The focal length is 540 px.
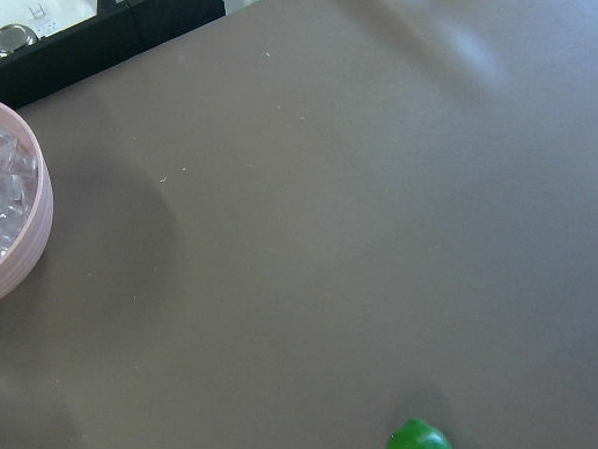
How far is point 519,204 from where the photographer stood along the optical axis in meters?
0.514

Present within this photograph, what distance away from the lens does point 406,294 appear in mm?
471

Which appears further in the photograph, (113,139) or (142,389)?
(113,139)

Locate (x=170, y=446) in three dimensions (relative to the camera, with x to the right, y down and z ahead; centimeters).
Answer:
(-10.0, 17.3, 41.2)

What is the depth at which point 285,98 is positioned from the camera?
0.564 m

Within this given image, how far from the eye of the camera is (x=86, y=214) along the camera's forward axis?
1.644ft

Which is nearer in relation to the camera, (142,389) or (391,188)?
(142,389)

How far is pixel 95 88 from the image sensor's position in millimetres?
568

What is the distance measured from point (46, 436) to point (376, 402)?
263 millimetres

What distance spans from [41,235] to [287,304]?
0.684 feet

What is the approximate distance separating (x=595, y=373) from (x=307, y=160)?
0.311 meters

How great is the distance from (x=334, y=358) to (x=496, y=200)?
21.7 centimetres

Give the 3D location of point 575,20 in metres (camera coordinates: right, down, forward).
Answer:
(0.309, -0.229, 0.620)

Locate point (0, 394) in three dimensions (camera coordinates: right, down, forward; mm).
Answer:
(-244, 138, 427)

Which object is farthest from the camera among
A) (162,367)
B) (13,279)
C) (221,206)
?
(221,206)

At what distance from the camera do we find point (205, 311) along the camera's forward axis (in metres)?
0.460

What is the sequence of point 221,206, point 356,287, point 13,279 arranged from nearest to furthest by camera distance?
point 13,279 < point 356,287 < point 221,206

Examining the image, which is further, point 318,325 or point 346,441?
point 318,325

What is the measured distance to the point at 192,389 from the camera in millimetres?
431

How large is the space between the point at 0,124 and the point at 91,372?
8.73 inches

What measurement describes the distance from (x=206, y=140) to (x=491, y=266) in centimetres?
29.5

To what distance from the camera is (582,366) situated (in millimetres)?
446

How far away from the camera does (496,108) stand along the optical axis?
0.563m
